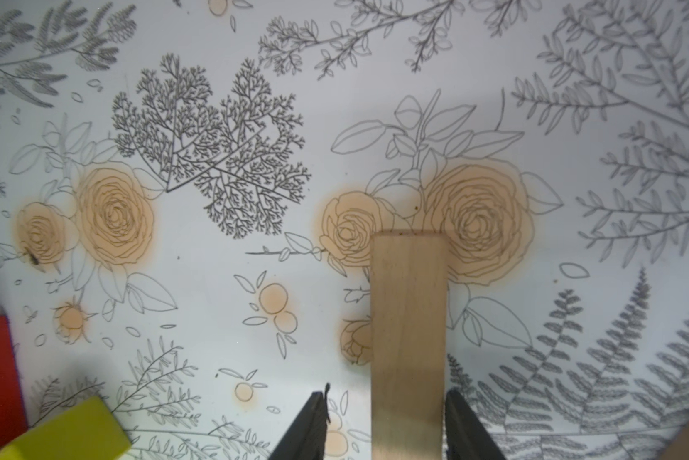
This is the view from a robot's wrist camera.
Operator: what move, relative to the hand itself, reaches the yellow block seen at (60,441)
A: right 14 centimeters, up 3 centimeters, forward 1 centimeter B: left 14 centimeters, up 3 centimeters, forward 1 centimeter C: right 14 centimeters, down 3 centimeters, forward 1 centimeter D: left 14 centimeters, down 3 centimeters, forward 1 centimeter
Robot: D
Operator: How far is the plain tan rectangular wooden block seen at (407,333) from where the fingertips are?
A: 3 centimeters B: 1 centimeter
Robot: A
